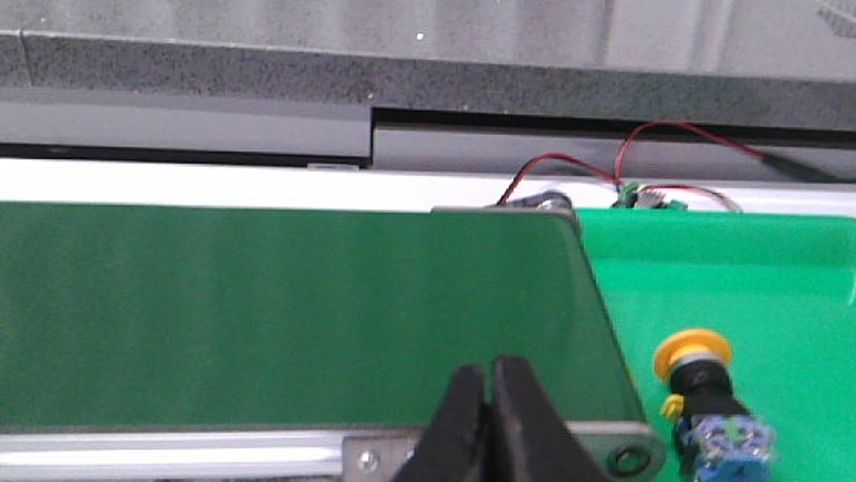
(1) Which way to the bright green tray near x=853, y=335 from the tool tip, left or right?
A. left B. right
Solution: B.
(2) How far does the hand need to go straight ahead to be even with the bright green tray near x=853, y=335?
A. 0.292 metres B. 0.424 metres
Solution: A.
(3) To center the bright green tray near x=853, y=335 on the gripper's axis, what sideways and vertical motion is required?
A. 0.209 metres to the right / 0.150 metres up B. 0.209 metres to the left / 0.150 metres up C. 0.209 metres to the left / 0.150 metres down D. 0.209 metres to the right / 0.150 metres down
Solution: D.
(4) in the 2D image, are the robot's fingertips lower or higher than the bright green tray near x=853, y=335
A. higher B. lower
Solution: B.
